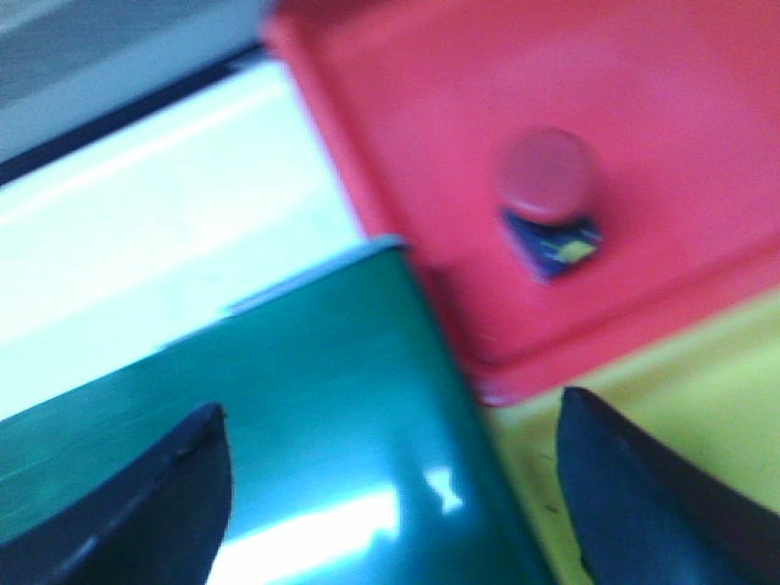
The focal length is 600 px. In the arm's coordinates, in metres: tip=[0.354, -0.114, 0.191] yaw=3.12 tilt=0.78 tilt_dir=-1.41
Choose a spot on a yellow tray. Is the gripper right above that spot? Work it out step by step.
Yellow tray: at (702, 389)
Spot straight below the gripper: (453, 483)
Offset right in the picture ≈ 0.104 m
Offset up in the picture ≈ 0.040 m
Picture right, in the arm's axes = (cos(yaw), sin(yaw)) = (cos(3.12), sin(3.12)) = (-1.000, 0.022)
Picture up, in the arm's axes = (-sin(yaw), cos(yaw)) = (-0.022, -1.000)
Move = offset right × picture right + offset up × picture up = 0.104 × (-1.000, 0.022) + 0.040 × (-0.022, -1.000) = (-0.105, -0.038) m
New position = tip + move = (0.354, -0.114) + (-0.105, -0.038) = (0.249, -0.152) m
Length of the move = √((-0.105)² + (-0.038)²) = 0.112 m
Lined up (within 0.02 m)? 0.112 ≥ 0.02, so no
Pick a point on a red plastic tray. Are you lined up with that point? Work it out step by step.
Red plastic tray: at (421, 88)
Spot straight below the gripper: (453, 483)
Offset right in the picture ≈ -0.011 m
Offset up in the picture ≈ 0.215 m
Picture right, in the arm's axes = (cos(yaw), sin(yaw)) = (cos(3.12), sin(3.12)) = (-1.000, 0.022)
Picture up, in the arm's axes = (-sin(yaw), cos(yaw)) = (-0.022, -1.000)
Move = offset right × picture right + offset up × picture up = -0.011 × (-1.000, 0.022) + 0.215 × (-0.022, -1.000) = (0.006, -0.215) m
New position = tip + move = (0.354, -0.114) + (0.006, -0.215) = (0.360, -0.329) m
Length of the move = √(0.006² + (-0.215)²) = 0.215 m
Lined up (within 0.02 m)? 0.215 ≥ 0.02, so no
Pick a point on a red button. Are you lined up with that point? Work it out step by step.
Red button: at (551, 177)
Spot straight below the gripper: (453, 483)
Offset right in the picture ≈ 0.045 m
Offset up in the picture ≈ 0.106 m
Picture right, in the arm's axes = (cos(yaw), sin(yaw)) = (cos(3.12), sin(3.12)) = (-1.000, 0.022)
Picture up, in the arm's axes = (-sin(yaw), cos(yaw)) = (-0.022, -1.000)
Move = offset right × picture right + offset up × picture up = 0.045 × (-1.000, 0.022) + 0.106 × (-0.022, -1.000) = (-0.047, -0.105) m
New position = tip + move = (0.354, -0.114) + (-0.047, -0.105) = (0.307, -0.219) m
Length of the move = √((-0.047)² + (-0.105)²) = 0.115 m
Lined up (within 0.02 m)? 0.115 ≥ 0.02, so no
